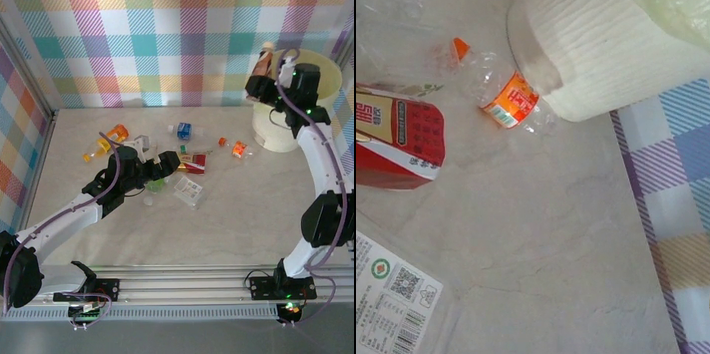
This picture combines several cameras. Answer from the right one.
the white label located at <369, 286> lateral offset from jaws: left 8.8 centimeters
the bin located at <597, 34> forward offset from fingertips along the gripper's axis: 40.1 centimeters
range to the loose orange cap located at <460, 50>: 41.0 centimeters
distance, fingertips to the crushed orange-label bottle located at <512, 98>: 34.7 centimeters
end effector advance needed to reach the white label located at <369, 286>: 11.0 centimeters
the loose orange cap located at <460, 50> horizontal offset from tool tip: left 5.4 centimeters
